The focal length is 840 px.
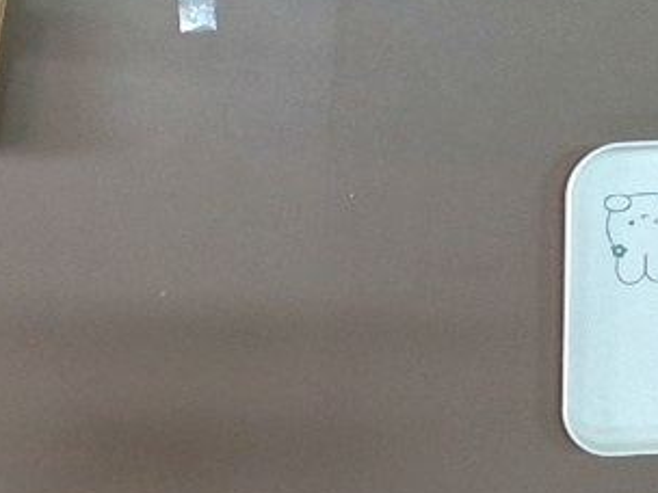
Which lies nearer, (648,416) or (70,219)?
(70,219)

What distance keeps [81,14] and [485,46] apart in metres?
0.27

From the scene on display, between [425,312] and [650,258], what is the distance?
0.516 ft

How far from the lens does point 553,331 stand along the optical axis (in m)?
0.61

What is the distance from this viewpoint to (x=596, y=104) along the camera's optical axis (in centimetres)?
59.7

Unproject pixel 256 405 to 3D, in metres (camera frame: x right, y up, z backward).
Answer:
(-0.052, -0.114, -0.594)

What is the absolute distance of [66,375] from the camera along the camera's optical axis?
1.888 feet

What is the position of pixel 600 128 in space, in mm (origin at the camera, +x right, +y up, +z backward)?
(180, 78, -599)

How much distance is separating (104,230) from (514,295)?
288 millimetres

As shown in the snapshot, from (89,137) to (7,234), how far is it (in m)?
0.09

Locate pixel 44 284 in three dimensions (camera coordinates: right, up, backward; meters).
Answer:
(-0.199, -0.026, -0.566)

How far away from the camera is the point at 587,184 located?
0.60 metres

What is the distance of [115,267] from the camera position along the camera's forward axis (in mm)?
571

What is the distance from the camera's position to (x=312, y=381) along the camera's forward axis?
0.60 meters

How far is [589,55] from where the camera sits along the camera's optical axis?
592mm

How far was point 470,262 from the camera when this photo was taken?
60.0 centimetres

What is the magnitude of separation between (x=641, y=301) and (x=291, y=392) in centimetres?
25.1

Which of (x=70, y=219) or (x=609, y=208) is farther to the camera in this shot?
(x=609, y=208)

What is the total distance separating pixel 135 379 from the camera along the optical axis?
0.58m

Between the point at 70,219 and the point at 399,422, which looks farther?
the point at 399,422

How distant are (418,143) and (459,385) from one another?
0.17 meters
